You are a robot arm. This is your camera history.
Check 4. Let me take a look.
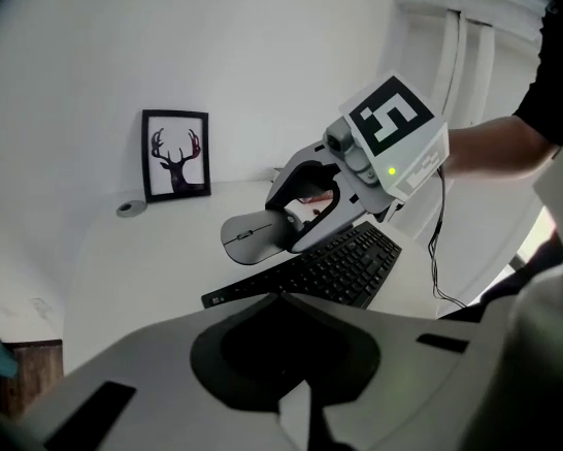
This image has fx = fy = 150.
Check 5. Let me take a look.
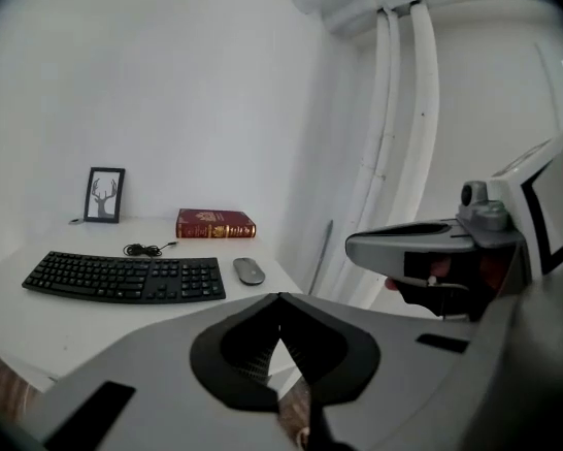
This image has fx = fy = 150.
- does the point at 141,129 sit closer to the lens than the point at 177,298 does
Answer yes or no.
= no
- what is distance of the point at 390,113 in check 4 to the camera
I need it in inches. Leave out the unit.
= 3.3
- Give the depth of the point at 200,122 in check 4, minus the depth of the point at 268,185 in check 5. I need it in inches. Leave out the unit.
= -16.2
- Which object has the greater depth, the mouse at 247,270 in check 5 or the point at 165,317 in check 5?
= mouse at 247,270 in check 5
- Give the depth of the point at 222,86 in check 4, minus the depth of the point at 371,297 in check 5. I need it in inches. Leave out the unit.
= -11.3
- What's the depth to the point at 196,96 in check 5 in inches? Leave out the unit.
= 16.8
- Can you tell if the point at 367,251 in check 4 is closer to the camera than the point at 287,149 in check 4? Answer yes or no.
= yes
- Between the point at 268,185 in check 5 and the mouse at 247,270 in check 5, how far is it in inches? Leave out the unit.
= 17.9
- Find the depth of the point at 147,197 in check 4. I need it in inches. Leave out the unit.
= 10.5
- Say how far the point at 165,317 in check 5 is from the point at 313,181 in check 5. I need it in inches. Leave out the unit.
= 32.0
